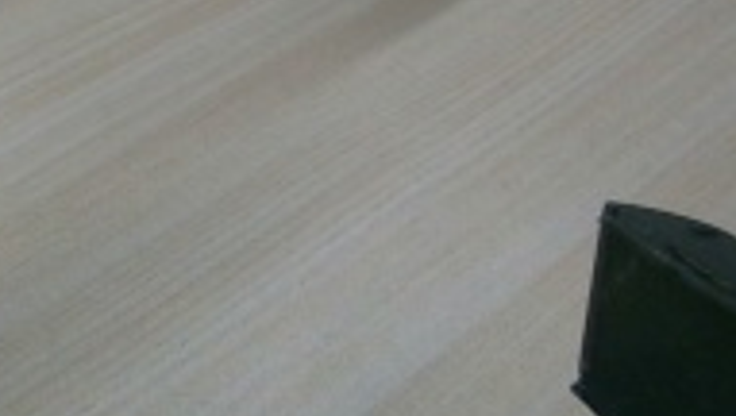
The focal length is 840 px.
Query: Which is nearer to the camera, would you say: the spot at pixel (356,17) or the spot at pixel (179,329)?
Result: The spot at pixel (179,329)
Query: Which has the larger distance to the camera, the spot at pixel (691,306) or the spot at pixel (645,90)?
Result: The spot at pixel (645,90)
Query: Give an estimate of the distance between the spot at pixel (691,306) and the spot at pixel (179,329).
Result: 10.1 centimeters
Query: Depth to the spot at pixel (333,240), please.
Result: 17.9 centimeters
Query: Find out if the spot at pixel (402,94) is farther than 50 centimeters from the camera
Answer yes or no.
Result: No
Query: At what distance from the camera does the spot at pixel (672,279) appear?
Result: 8.9 centimeters
